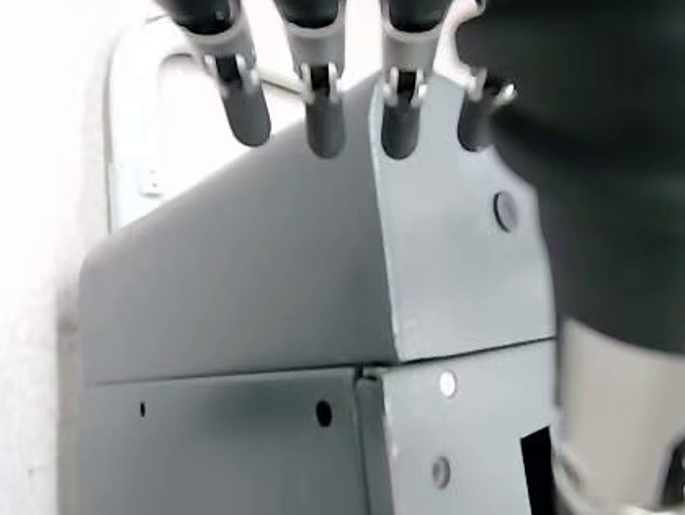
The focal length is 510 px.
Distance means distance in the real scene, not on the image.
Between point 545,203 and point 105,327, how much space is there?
1.417 ft

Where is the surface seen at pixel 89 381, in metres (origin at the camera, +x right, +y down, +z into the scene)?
(-0.219, 0.109, 0.459)

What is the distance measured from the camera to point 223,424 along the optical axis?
0.281m

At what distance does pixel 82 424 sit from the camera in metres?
0.462

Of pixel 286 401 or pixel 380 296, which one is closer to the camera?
pixel 380 296

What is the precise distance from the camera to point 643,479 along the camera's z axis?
0.282 feet

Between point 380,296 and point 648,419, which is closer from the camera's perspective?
point 648,419

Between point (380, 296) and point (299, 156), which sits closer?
point (380, 296)

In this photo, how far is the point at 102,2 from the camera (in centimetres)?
70.0

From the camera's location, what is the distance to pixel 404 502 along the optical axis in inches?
7.21

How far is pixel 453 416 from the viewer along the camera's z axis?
21.4cm

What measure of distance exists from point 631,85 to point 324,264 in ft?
0.603

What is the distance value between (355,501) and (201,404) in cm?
13.9

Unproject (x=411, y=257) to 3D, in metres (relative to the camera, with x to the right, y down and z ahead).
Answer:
(0.029, 0.000, 0.216)

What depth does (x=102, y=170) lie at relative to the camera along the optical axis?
632 mm

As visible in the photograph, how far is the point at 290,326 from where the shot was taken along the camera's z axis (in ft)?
0.811

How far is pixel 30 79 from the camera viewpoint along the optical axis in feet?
2.028

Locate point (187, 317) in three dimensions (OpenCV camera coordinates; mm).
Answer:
(-97, 38, 330)

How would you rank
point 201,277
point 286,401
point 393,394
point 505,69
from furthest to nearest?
point 201,277 → point 286,401 → point 393,394 → point 505,69

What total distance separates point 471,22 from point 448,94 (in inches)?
8.25

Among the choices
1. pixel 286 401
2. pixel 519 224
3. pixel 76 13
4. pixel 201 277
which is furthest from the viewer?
pixel 76 13

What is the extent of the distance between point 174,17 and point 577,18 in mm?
76

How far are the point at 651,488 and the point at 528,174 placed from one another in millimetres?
63
